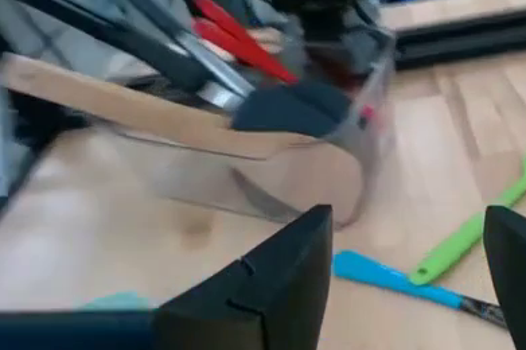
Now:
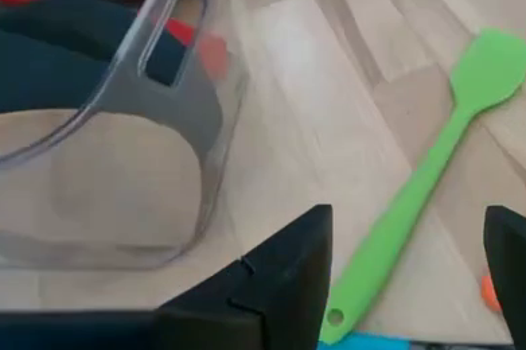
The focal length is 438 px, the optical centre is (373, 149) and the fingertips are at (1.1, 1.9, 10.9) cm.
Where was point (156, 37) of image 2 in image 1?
[361, 111]
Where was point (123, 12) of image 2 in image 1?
[341, 94]
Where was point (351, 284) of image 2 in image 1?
[437, 256]
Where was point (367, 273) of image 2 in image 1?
[446, 254]
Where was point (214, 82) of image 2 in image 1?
[378, 138]
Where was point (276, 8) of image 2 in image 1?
[417, 102]
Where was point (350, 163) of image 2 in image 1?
[448, 197]
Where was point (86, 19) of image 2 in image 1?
[323, 95]
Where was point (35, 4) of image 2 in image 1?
[298, 83]
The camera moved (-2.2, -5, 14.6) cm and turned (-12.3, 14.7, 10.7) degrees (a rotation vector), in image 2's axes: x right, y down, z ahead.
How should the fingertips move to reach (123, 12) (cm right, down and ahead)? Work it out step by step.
Same point in image 1: (341, 94)
Lens distortion: small
Without the rotation = (341, 94) rotated by (12.3, -14.7, -10.7) degrees = (198, 7)
Parallax in x = 198 - 123 = 75 px
Pixels from centre = 198 - 373 = -175 px
Depth = (focal length × move right - pixels from centre × move ahead) / parallax = (438 × (-2.2) - (-175) × 14.6) / 75 = (-963.6 - (-2555)) / 75 = 1591.4 / 75 = 21.2 cm
Right of the camera = (x - centre x) × depth / focal length = (123 - 373) × 21.2 / 438 = -12.1 cm
Down from the camera = (y - centre y) × depth / focal length = (12 - 149) × 21.2 / 438 = -6.6 cm
From the fingertips = (right, down, depth) - fingertips = (-12.1, -6.6, 21.2) - (1.1, 1.9, 10.9) = (-13.2, -8.5, 10.3) cm
If I closed now, would that point be between the fingertips? no
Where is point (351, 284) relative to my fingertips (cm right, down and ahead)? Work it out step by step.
Same point in image 1: (437, 256)
Lens distortion: small
Without the rotation = (437, 256) rotated by (12.3, -14.7, -10.7) degrees = (333, 157)
Parallax in y = 157 - 284 = -127 px
Pixels from centre = 157 - 149 = 8 px
Depth = (focal length × move down - pixels from centre × move ahead) / parallax = (438 × (-5) - 8 × 14.6) / (-127) = (-2190 - 116.8) / (-127) = -2306.8 / (-127) = 18.2 cm
Right of the camera = (x - centre x) × depth / focal length = (351 - 373) × 18.2 / 438 = -0.9 cm
Down from the camera = (y - centre y) × depth / focal length = (284 - 149) × 18.2 / 438 = 5.6 cm
From the fingertips = (right, down, depth) - fingertips = (-0.9, 5.6, 18.2) - (1.1, 1.9, 10.9) = (-2.0, 3.7, 7.3) cm
If I closed now, would that point be between the fingertips? no
